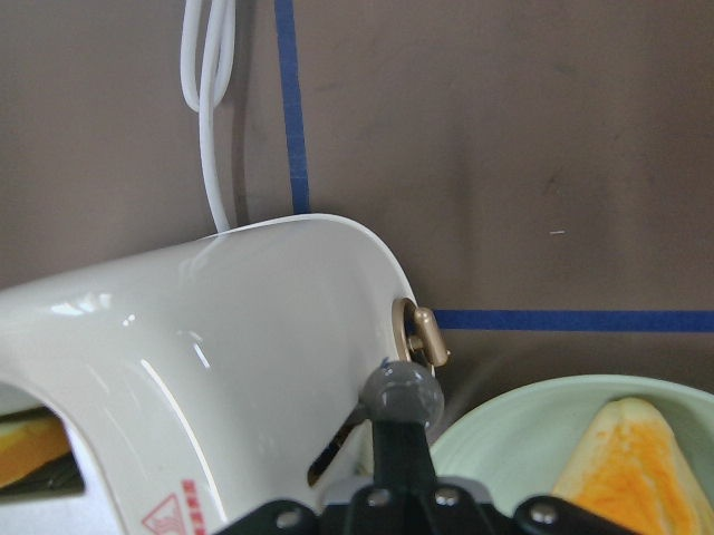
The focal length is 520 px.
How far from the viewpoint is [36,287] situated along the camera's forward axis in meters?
0.143

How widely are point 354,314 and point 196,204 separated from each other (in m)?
0.152

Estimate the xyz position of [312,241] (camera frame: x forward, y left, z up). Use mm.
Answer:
(198, 18, 10)

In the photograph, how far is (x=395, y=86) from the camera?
0.249 m

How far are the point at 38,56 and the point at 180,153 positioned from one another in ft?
0.365

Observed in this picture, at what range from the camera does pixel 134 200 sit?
0.305m

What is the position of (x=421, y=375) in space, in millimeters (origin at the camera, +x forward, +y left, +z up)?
(160, -19, -33)

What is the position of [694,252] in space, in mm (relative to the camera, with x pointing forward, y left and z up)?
(223, -145, 7)

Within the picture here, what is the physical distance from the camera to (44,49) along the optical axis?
305 millimetres

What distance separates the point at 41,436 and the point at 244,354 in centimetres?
6.8

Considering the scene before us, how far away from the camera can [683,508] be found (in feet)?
0.680

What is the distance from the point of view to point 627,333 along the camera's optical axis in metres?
0.237

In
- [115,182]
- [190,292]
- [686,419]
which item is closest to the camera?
[190,292]

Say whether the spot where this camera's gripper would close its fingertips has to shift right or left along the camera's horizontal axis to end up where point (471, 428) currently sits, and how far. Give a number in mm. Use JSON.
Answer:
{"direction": "right", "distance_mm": 41}

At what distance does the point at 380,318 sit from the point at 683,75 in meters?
0.160

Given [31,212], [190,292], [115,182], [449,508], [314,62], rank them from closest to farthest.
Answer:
[449,508] < [190,292] < [314,62] < [115,182] < [31,212]

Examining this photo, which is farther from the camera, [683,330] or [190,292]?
[683,330]

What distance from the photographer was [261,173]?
10.91 inches

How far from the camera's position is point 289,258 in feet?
0.570

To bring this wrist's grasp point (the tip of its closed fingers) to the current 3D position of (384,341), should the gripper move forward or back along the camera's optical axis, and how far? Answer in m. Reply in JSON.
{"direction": "forward", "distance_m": 0.036}

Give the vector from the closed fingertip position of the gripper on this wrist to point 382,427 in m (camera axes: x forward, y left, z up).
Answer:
(-0.009, 0.005, 0.011)

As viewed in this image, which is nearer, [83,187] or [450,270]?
[450,270]

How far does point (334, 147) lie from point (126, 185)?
13.2 cm

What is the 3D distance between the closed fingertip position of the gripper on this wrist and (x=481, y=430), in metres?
0.101

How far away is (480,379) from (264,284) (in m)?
0.150

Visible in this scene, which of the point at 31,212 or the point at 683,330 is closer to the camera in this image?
the point at 683,330

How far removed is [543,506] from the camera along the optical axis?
105mm
